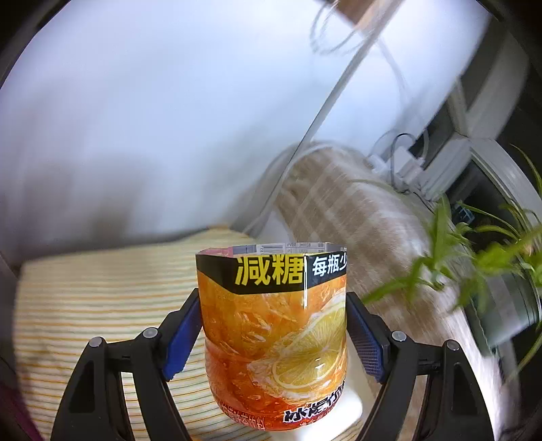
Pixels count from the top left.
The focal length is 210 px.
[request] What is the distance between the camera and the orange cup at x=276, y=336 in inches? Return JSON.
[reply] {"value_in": 2.7}
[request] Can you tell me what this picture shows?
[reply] A gripper with dark, angular fingers is around an orange, fruit-decorated container above a light, wood-like surface, with a brownish textured surface and green leaves to the right.
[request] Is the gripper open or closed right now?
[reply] It is partly open, with its fingers spread around the container between them.
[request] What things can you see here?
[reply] I can see an orange container with Chinese text, two dark gripper fingers, a light wood-like surface, a brownish textured surface, green leaves, a thin cable and a pale wall-like surface.
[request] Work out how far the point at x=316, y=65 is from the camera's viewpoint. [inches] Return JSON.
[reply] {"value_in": 8.3}
